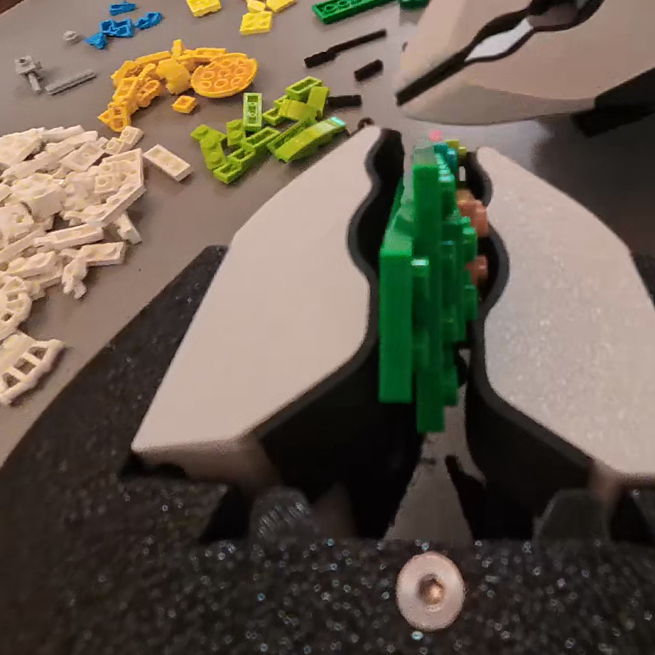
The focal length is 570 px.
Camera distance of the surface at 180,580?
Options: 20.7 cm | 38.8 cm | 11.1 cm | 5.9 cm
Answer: 5.9 cm
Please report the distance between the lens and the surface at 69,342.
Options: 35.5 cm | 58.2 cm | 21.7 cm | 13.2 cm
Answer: 21.7 cm
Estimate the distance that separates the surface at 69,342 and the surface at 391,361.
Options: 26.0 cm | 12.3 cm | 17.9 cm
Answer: 17.9 cm
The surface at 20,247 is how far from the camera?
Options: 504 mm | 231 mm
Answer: 231 mm
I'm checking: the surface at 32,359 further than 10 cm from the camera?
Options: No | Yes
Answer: Yes
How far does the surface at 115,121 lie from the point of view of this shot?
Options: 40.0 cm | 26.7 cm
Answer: 26.7 cm
